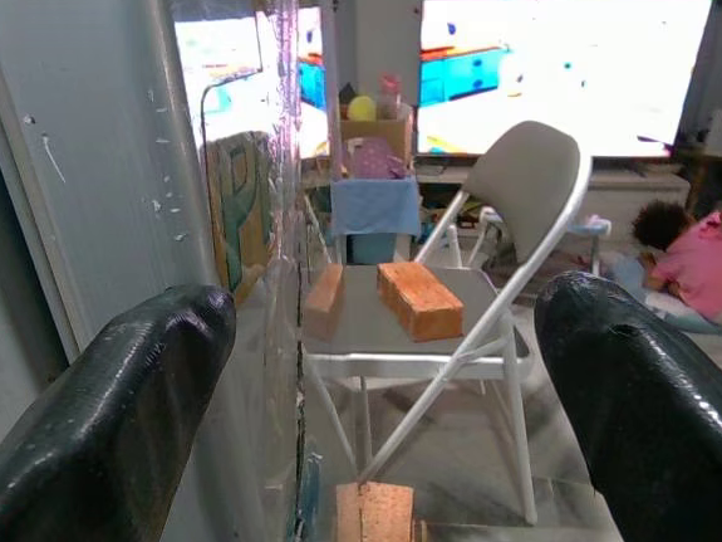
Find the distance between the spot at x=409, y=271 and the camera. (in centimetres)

102.1

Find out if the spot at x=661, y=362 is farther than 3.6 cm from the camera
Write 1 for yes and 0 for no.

1

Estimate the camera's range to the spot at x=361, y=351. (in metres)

0.890

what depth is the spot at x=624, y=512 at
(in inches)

3.0

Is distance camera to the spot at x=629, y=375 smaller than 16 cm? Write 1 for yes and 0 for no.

1

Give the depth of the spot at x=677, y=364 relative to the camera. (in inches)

2.6

